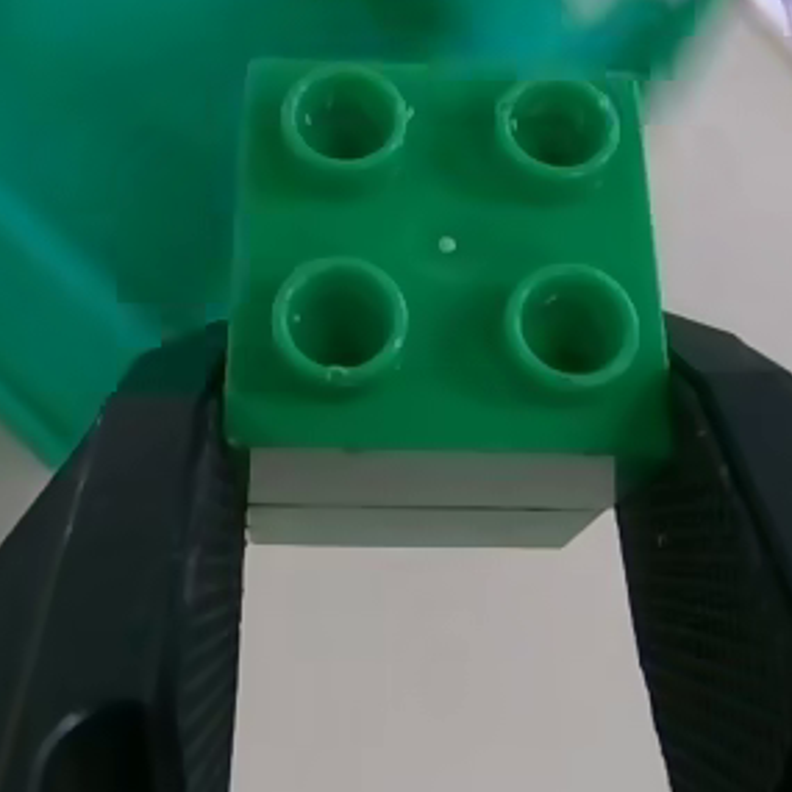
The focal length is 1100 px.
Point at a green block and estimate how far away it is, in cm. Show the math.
Pixel: (446, 301)
Edges: (233, 251), (653, 264)
Span in the image = √((653 − 233)² + (264 − 251)²) = 420 px
True span ≈ 3.2 cm
Depth = focal length × true span / span in the image = 1100 × 3.2 / 420 = 8.4 cm
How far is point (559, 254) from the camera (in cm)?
8.5
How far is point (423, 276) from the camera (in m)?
0.08
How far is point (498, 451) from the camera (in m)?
0.08
